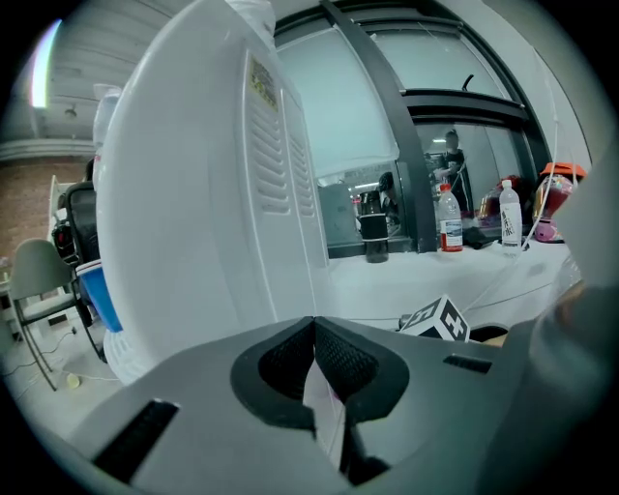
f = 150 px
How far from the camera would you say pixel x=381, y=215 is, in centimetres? 44.9 centimetres from the camera.
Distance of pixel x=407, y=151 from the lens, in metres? Estimated at 0.441 metres.
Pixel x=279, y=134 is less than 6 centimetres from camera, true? No.
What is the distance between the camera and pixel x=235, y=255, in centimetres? Somewhere near 10.6 centimetres.
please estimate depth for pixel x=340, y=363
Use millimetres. That's 74 millimetres.
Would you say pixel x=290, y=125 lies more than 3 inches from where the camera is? Yes.
